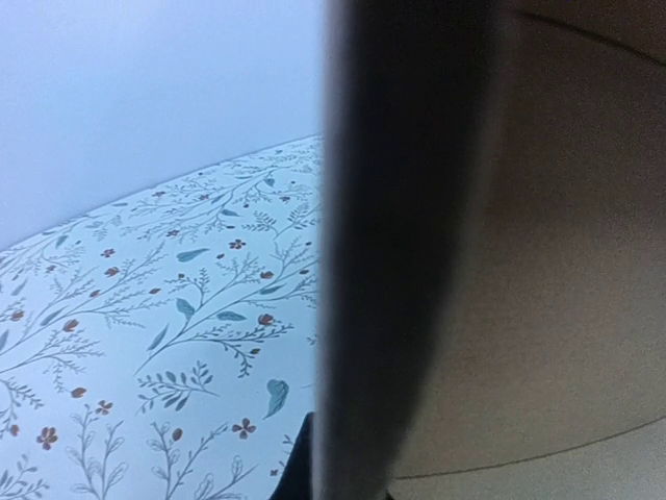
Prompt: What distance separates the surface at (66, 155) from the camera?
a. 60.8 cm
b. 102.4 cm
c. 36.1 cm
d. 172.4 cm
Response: c

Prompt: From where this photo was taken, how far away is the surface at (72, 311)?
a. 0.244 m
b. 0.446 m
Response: a

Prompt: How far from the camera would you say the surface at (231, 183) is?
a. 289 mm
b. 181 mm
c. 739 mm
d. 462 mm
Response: d

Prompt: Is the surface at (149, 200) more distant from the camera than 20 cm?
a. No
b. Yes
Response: b

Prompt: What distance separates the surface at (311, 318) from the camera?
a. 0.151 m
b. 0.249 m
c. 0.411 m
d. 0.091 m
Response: b

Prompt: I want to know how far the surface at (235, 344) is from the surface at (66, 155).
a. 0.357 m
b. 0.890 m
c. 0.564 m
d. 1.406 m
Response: a

